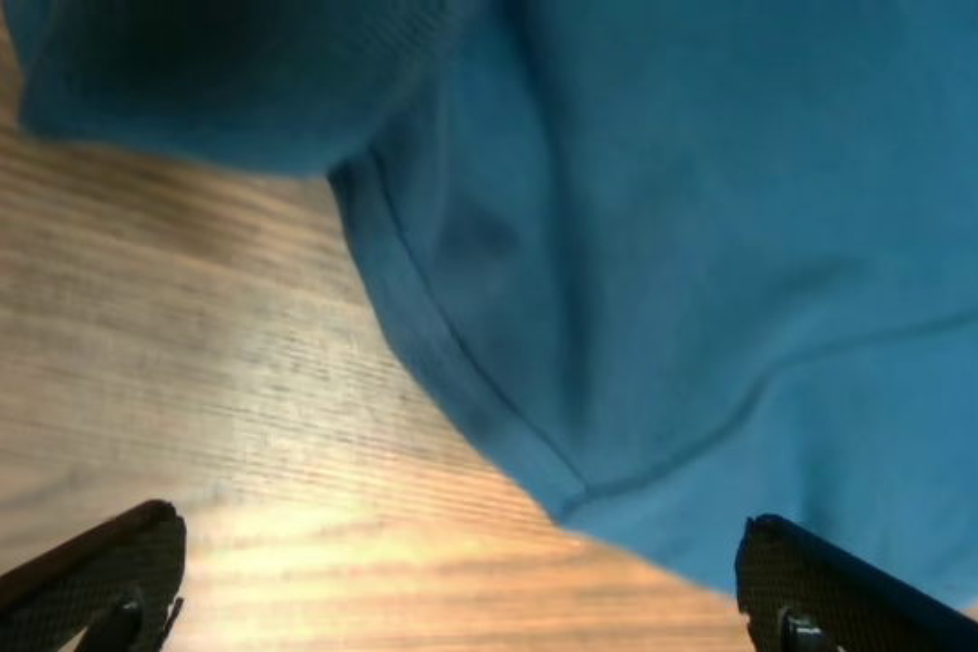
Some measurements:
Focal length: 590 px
Robot self-check: advance 100 mm in gripper direction; still short of the navy garment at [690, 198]? (Y/N)
N
Which way in the onboard image, up or down, gets the tool pointing at the navy garment?
up
left/right distance from the fingertips to the navy garment
Report lengths in mm. Use signs: + is right.
54
